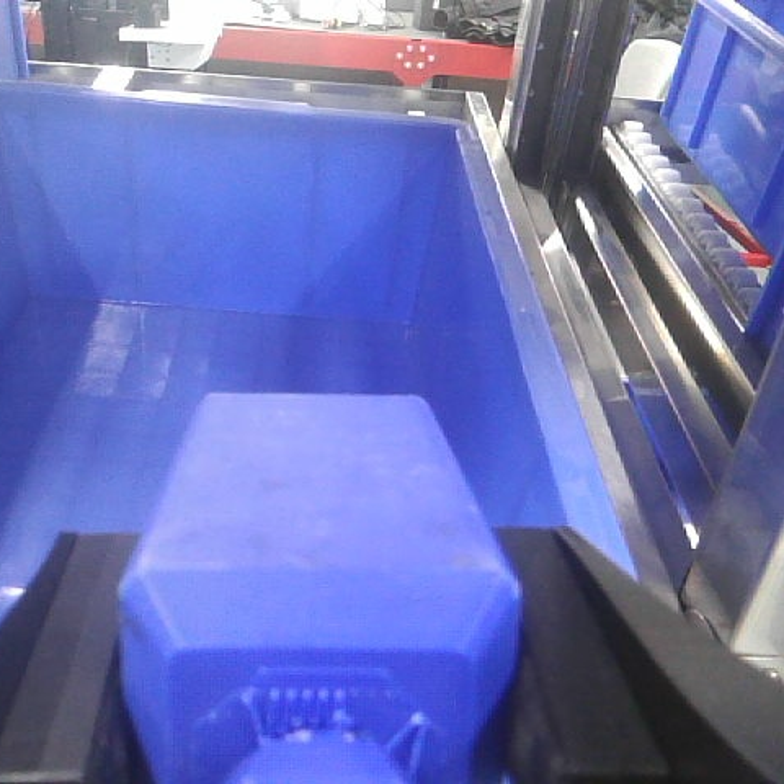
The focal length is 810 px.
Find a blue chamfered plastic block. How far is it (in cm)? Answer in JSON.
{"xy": [320, 592], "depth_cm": 7.6}
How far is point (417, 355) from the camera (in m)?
0.627
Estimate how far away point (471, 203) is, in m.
0.490
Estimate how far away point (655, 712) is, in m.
0.075
